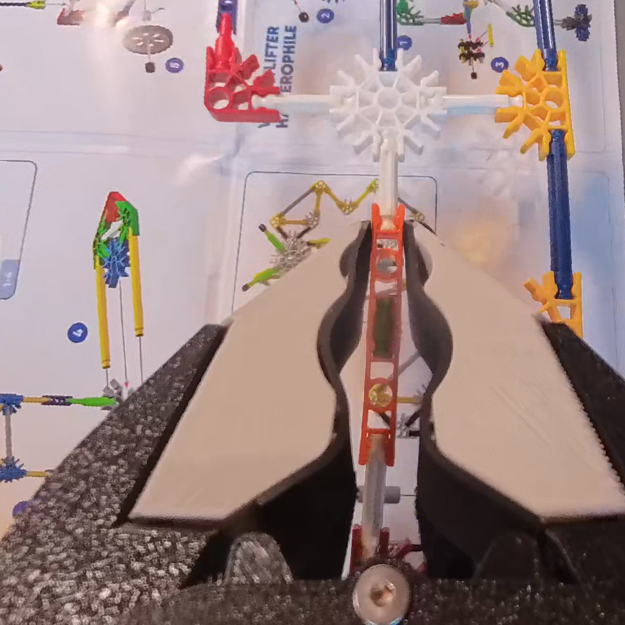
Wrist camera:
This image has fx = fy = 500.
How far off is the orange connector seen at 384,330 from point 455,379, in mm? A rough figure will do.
57 millimetres.
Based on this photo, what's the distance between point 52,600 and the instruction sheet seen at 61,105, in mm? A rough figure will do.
190 millimetres.
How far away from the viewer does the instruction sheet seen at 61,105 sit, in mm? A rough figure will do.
203 millimetres.
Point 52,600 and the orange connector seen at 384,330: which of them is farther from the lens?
The orange connector seen at 384,330.
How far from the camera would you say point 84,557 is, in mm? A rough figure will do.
67 millimetres.
